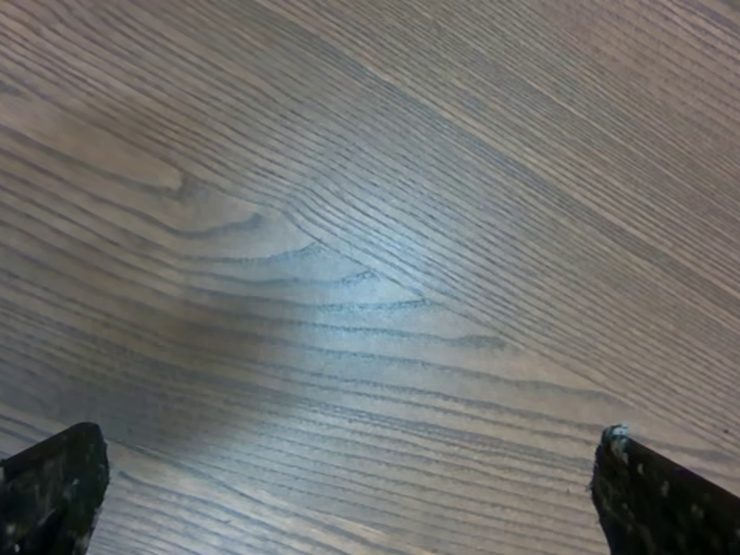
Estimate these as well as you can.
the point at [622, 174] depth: 29.6 cm
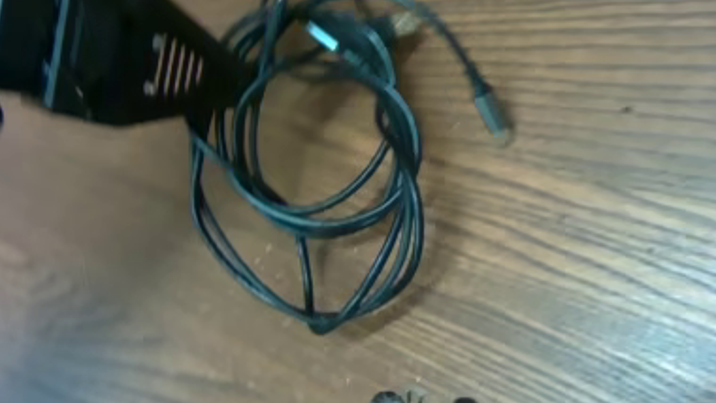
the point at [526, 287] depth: 28.0 cm
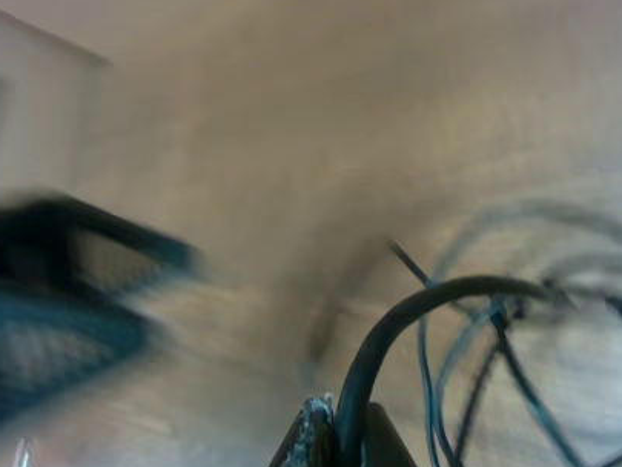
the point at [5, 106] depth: 89.4 cm
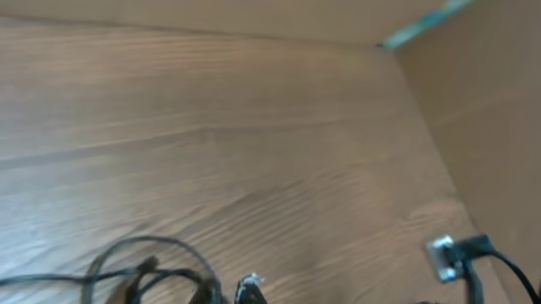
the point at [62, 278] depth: 36.1 cm
